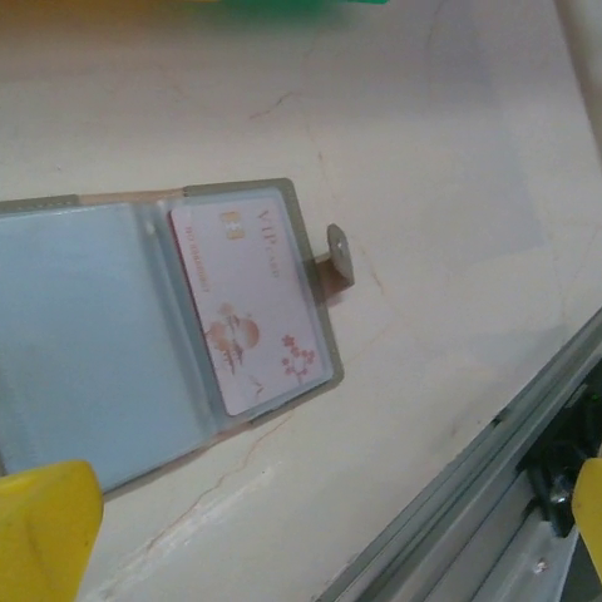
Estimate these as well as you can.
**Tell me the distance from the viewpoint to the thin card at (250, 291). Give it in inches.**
About 8.4 in.

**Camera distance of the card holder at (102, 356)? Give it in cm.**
About 17.1 cm.

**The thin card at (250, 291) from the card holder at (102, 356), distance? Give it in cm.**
About 6.5 cm.

